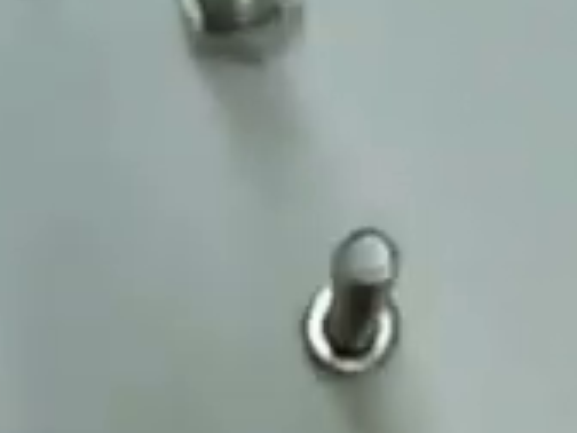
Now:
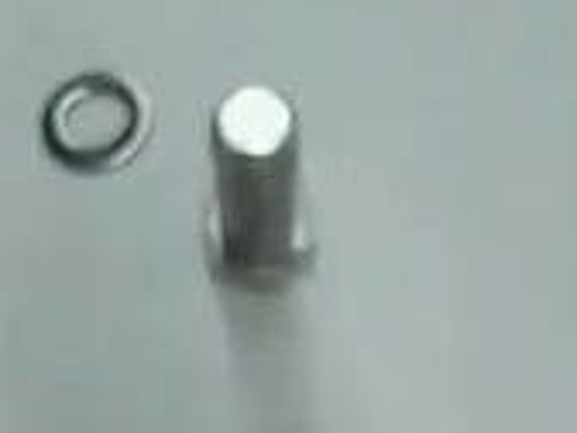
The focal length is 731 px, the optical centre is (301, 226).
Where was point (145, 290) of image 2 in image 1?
[120, 89]
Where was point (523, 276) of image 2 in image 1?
[540, 27]
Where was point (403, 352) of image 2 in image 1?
[420, 114]
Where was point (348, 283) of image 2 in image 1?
[346, 50]
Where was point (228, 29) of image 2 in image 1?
out of view
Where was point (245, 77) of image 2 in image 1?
out of view
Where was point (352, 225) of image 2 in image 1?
out of view
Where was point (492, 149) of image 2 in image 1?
out of view
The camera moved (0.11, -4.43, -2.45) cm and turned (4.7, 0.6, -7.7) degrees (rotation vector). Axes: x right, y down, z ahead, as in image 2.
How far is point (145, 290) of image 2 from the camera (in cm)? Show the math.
Match in image 1: (120, 89)
Lens distortion: small
Corrected for the turn = (120, 89) rotated by (-4.7, -0.6, 7.7) degrees = (130, 127)
Parallax in y = 127 - 290 = -163 px
Pixels from centre = 127 - 226 = -99 px
Depth = (focal length × move down - pixels from centre × move ahead) / parallax = (731 × (-4.43) - (-99) × (-2.45)) / (-163) = (-3238.33 - 242.55) / (-163) = -3480.88 / (-163) = 21.4 cm
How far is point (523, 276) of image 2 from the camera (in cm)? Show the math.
Match in image 1: (540, 27)
Lens distortion: too large to triangulate
Depth by eye ≈ 21.2 cm
